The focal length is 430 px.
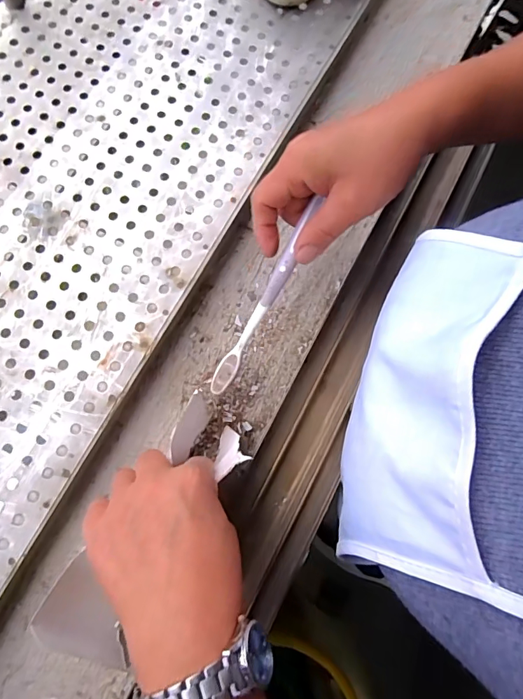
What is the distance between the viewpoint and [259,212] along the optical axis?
296mm

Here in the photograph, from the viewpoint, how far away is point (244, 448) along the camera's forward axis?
1.140 ft

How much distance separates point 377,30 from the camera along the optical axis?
44.2 centimetres

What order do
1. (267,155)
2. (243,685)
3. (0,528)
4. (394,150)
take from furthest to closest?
(267,155), (0,528), (394,150), (243,685)

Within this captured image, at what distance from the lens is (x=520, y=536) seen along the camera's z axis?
185 mm

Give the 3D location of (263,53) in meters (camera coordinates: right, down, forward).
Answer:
(0.002, -0.280, 0.397)

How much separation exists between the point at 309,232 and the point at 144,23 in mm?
295

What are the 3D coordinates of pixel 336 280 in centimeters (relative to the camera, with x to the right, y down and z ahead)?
(6.6, -6.2, 37.8)

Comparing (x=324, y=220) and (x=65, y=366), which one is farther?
(x=65, y=366)

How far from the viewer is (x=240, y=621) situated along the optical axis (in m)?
0.221

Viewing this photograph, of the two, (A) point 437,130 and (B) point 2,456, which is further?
(B) point 2,456

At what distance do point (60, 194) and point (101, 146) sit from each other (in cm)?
5.5

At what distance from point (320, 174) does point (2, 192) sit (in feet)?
0.896

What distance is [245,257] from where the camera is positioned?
381 millimetres

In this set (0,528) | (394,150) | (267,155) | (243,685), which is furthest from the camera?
(267,155)

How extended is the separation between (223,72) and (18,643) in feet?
1.614

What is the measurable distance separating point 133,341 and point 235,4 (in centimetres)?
34.5

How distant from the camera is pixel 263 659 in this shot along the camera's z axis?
0.219 metres

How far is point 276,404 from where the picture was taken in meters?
0.356

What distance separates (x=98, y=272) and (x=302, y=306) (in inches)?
6.76

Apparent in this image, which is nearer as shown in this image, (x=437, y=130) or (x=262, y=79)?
(x=437, y=130)

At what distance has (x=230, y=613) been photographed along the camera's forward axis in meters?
0.220

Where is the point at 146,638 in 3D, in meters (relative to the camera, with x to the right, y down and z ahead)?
(-0.056, 0.138, 0.214)
